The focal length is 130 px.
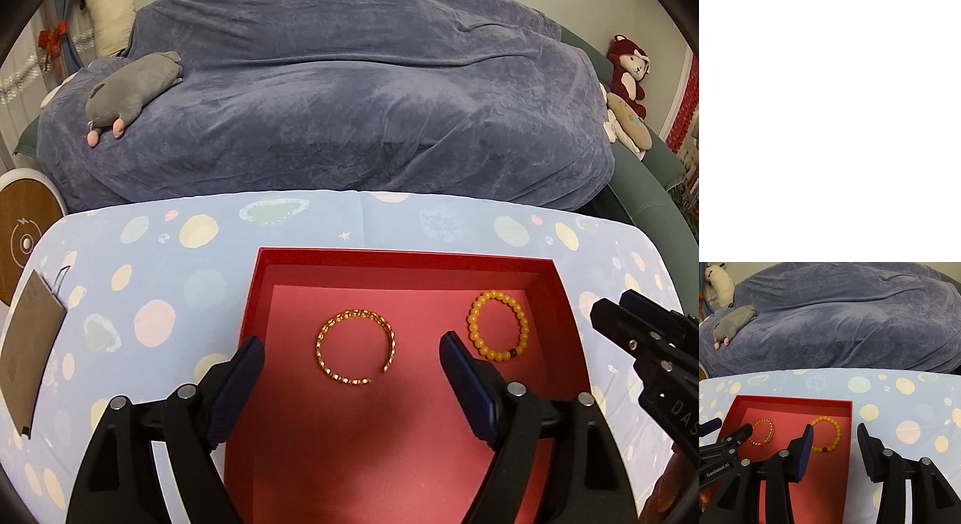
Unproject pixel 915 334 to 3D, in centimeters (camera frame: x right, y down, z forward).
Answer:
(46.2, -32.4, 56.5)

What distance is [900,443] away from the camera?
187 mm

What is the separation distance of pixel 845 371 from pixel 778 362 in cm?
59.7

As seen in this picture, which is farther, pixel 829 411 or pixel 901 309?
pixel 901 309

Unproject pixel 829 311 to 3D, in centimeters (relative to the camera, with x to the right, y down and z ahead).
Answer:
(-0.7, -48.3, 68.0)

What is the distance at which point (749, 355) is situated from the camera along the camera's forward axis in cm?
73.0

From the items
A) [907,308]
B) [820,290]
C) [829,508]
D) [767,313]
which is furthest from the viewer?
[767,313]

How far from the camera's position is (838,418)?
22.8 centimetres

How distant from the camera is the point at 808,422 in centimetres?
23.3

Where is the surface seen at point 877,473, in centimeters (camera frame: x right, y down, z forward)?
(2.7, 4.7, 6.3)

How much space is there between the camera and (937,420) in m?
0.196

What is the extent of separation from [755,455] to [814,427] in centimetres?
12.9

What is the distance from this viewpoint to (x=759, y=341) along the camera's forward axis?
0.686m

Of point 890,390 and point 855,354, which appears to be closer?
point 890,390

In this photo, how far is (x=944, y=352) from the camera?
572 mm

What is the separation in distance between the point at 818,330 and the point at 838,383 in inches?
18.48

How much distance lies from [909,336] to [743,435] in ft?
2.568

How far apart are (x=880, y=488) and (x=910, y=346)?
28.06 inches

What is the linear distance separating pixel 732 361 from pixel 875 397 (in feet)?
3.220

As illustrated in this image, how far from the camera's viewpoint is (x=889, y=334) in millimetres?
599

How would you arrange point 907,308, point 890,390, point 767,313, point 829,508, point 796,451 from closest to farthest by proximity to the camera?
1. point 796,451
2. point 829,508
3. point 890,390
4. point 907,308
5. point 767,313

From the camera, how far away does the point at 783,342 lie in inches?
26.59

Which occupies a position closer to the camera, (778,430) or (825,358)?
(778,430)
